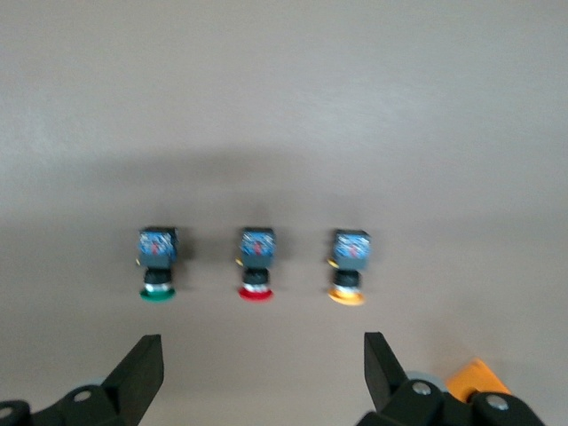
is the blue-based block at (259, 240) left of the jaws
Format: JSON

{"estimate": true}

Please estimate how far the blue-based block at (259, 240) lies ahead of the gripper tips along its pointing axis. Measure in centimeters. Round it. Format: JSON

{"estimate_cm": 20}

